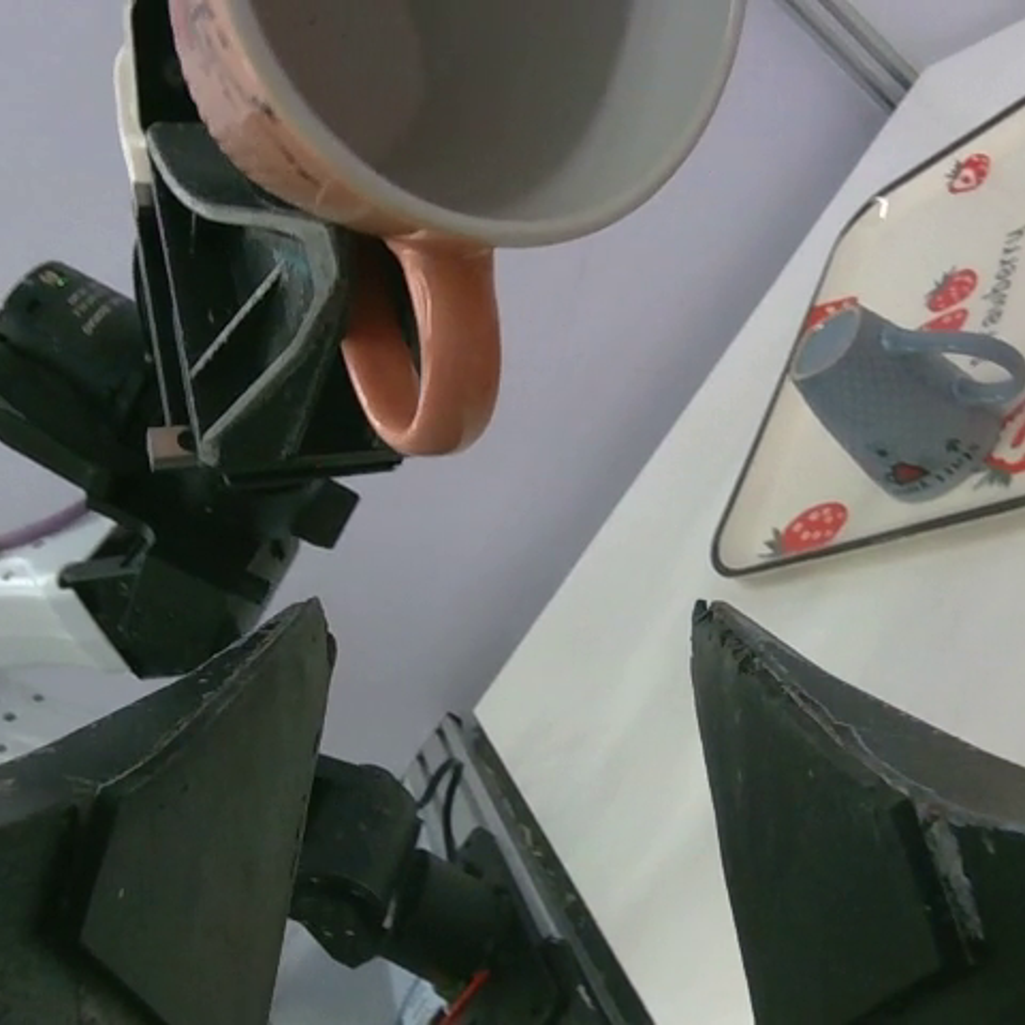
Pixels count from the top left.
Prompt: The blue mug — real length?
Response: 10.2 cm or so.

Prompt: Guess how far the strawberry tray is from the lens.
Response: It's roughly 58.0 cm from the lens.

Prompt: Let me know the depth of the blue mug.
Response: Roughly 42.7 cm from the viewpoint.

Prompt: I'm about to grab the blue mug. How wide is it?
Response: 7.0 cm, roughly.

